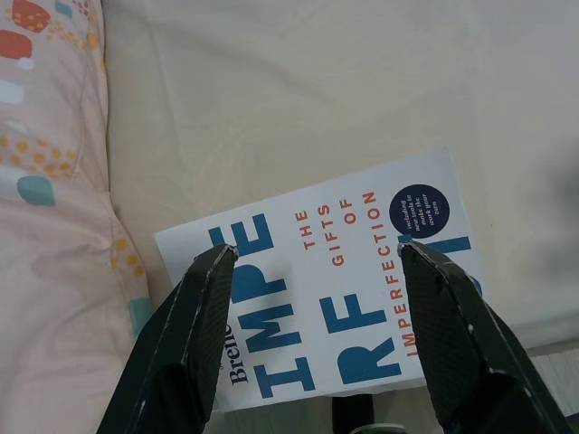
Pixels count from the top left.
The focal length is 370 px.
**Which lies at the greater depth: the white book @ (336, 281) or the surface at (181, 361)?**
the white book @ (336, 281)

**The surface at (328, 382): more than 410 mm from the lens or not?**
no

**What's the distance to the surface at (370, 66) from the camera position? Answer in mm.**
314 mm

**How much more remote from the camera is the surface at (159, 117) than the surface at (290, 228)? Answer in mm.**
94 mm

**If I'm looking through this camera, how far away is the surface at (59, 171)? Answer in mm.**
266 mm

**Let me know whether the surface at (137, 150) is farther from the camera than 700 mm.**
no

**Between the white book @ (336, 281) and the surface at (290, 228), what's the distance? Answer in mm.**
47 mm

